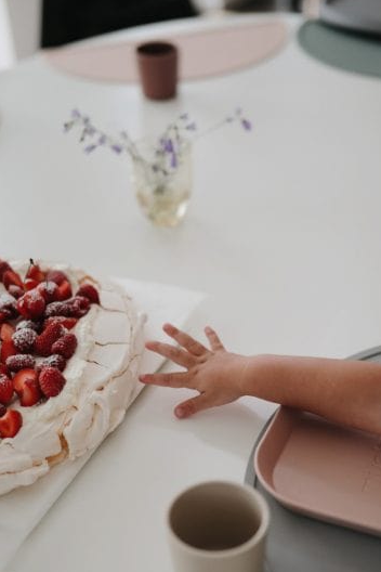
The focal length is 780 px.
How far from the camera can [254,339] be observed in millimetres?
1115

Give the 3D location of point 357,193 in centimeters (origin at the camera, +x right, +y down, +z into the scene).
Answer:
(31, -17, 147)

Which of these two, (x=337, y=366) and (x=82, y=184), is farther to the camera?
(x=82, y=184)

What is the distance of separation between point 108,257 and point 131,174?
0.28m

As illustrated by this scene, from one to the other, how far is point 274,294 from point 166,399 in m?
0.28

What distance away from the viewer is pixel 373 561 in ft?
2.55

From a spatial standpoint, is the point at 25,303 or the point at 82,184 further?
the point at 82,184

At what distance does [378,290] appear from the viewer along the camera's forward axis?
1.20 metres

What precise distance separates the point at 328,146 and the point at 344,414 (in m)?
0.85

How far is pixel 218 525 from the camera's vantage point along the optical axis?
767 mm

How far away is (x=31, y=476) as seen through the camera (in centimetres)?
87

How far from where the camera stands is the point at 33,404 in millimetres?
917

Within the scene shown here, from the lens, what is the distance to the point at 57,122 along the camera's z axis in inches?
71.3

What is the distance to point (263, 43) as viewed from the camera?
2.13 m

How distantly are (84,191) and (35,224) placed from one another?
0.51 feet

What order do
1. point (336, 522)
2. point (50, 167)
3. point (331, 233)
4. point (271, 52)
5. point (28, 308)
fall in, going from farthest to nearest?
point (271, 52), point (50, 167), point (331, 233), point (28, 308), point (336, 522)

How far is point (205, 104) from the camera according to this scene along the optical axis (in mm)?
1824

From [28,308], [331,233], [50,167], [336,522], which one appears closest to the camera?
[336,522]

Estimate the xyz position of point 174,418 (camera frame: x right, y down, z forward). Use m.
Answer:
(-0.02, 0.17, 0.99)

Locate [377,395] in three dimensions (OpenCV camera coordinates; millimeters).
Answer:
(226, 133, 926)

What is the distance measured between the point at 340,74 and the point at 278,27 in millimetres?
361

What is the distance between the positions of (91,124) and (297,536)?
119 cm

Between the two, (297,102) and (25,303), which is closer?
(25,303)
